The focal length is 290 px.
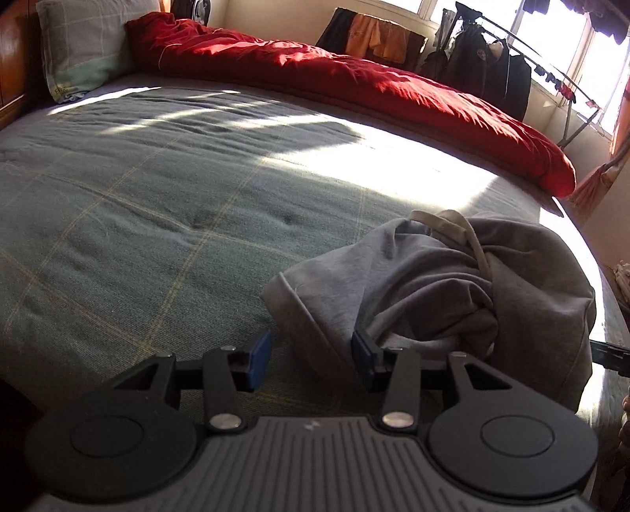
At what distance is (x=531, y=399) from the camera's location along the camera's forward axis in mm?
55

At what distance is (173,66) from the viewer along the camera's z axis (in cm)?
63.4

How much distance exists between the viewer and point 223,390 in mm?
72

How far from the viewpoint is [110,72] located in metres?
0.595
